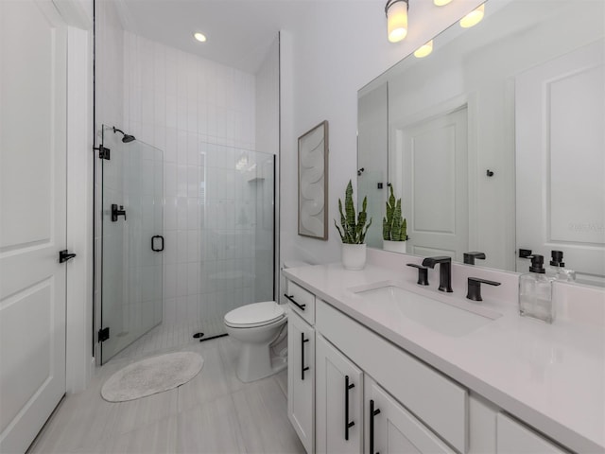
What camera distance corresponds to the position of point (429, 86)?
3.69 ft

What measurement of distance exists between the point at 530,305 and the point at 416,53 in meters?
1.19

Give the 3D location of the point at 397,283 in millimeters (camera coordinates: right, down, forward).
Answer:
(428, 253, 1081)

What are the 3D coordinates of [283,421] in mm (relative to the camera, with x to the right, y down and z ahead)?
(-109, 1097, 1355)

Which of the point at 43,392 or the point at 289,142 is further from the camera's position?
the point at 289,142

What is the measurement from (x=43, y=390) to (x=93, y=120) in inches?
64.0

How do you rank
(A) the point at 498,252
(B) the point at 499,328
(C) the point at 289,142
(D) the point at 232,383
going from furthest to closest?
(C) the point at 289,142 > (D) the point at 232,383 > (A) the point at 498,252 > (B) the point at 499,328

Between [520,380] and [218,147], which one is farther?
[218,147]

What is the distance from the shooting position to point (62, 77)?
1.44 meters

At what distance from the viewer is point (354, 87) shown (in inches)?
61.6

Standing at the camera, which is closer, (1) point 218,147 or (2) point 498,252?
(2) point 498,252

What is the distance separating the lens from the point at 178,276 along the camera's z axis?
2.61 meters

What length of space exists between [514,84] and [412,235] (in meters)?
0.68

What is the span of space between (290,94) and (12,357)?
256cm

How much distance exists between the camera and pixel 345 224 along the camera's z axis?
1.36m

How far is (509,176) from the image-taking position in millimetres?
847

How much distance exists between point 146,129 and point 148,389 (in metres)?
2.30

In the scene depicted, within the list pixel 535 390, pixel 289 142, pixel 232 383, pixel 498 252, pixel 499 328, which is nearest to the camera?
pixel 535 390

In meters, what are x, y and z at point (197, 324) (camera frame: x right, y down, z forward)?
(-1.13, 1.04, 2.56)

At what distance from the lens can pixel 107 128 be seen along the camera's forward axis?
184cm

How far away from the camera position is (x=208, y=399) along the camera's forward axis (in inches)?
59.2

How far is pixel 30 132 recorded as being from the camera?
118cm

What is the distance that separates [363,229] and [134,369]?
1.95 metres
